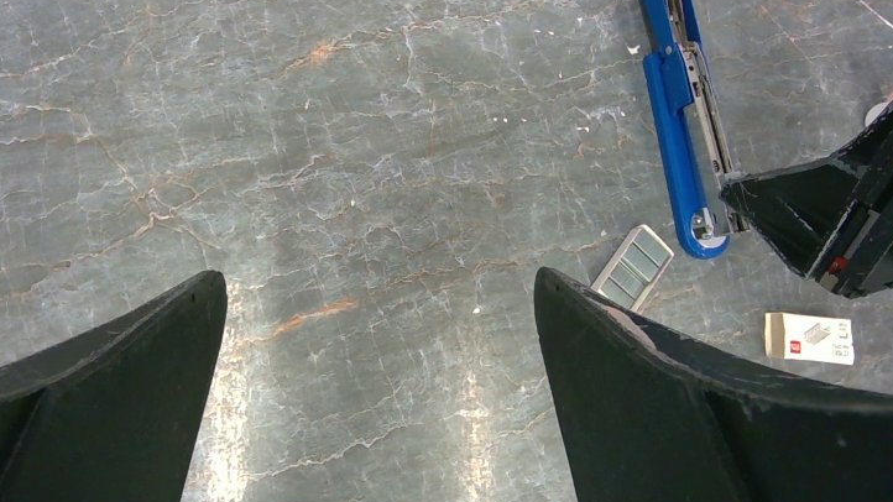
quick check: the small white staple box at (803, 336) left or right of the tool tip Right.
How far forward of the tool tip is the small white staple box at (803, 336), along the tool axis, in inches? 3.2 inches.
